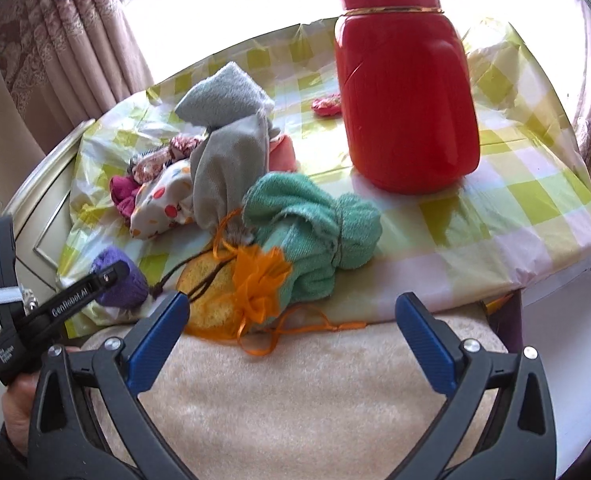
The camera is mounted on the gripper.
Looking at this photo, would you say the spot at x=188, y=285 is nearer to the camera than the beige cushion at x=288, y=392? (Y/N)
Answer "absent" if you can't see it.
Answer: N
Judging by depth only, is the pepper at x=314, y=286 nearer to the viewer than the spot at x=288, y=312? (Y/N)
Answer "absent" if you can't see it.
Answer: absent
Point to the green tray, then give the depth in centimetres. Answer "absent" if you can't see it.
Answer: absent
